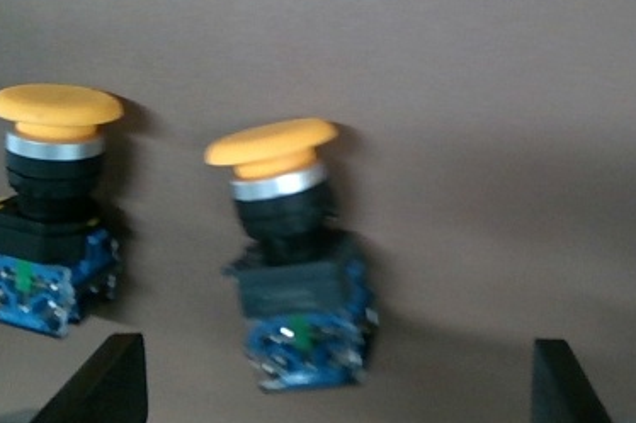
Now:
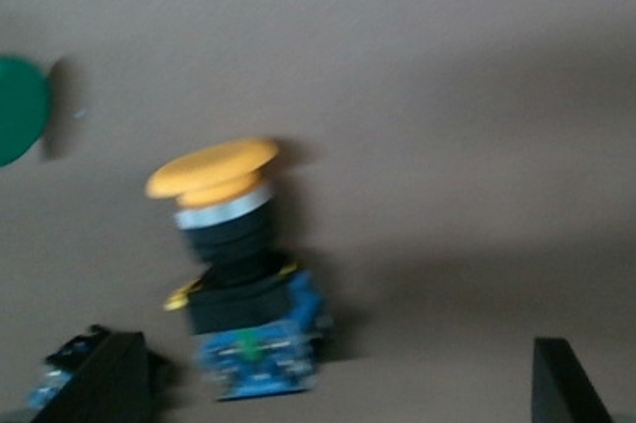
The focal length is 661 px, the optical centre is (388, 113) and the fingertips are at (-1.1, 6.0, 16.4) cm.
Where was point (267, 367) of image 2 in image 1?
[33, 303]
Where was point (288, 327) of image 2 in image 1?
[67, 274]
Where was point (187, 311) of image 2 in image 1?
out of view
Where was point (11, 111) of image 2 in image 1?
out of view
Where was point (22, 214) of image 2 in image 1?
out of view
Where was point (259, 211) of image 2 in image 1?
[84, 162]
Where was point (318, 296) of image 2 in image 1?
[109, 257]
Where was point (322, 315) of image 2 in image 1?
[108, 274]
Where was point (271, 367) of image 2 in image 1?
[36, 304]
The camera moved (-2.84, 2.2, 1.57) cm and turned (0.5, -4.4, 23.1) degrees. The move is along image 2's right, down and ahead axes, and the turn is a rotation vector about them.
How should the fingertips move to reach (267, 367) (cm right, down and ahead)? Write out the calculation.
In image 1: (33, 303)
Lens distortion: small
With the camera's turn undone = (33, 303) rotated by (-0.5, 4.4, -23.1) degrees = (193, 414)
Parallax in x = 193 - 267 = -74 px
Pixels from centre = 193 - 388 = -195 px
Depth = (focal length * move right - pixels from centre * move ahead) / parallax = (661 * (-2.84) - (-195) * 1.57) / (-74) = (-1877.24 - (-306.15)) / (-74) = -1571.09 / (-74) = 21.2 cm
Right of the camera = (x - centre x) * depth / focal length = (267 - 388) * 21.2 / 661 = -3.9 cm
Down from the camera = (y - centre y) * depth / focal length = (367 - 113) * 21.2 / 661 = 8.1 cm
Offset = (right, down, depth) - fingertips = (-3.9, 8.1, 21.2) - (-1.1, 6.0, 16.4) = (-2.8, 2.1, 4.8) cm
Is that point where the fingertips would close? no
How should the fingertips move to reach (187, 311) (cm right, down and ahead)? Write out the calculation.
In image 1: out of view, so can't triangulate
Estimated depth ~ 20.1 cm
Right of the camera = (x - centre x) * depth / focal length = (187 - 388) * 20.1 / 661 = -6.1 cm
Down from the camera = (y - centre y) * depth / focal length = (311 - 113) * 20.1 / 661 = 6.0 cm
Offset = (right, down, depth) - fingertips = (-6.1, 6.0, 20.1) - (-1.1, 6.0, 16.4) = (-5.0, 0.0, 3.7) cm
Is that point where the fingertips would close? no
